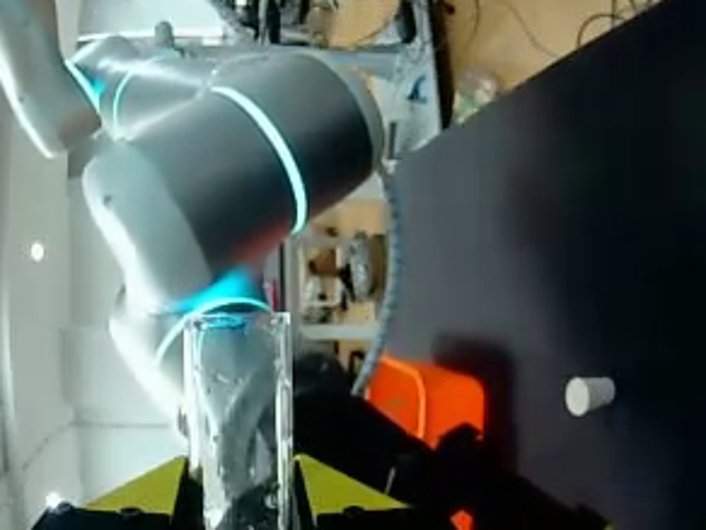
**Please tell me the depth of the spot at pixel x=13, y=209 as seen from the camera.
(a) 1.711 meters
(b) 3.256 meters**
b

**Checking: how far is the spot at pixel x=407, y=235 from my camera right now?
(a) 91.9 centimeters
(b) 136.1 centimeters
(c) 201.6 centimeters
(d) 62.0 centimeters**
d

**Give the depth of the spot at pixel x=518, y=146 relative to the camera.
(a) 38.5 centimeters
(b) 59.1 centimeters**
a

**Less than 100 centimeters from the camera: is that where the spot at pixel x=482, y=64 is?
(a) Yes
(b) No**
b

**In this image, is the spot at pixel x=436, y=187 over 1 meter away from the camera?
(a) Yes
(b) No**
b

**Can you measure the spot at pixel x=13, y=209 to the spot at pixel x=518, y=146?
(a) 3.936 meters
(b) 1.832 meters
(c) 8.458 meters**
a

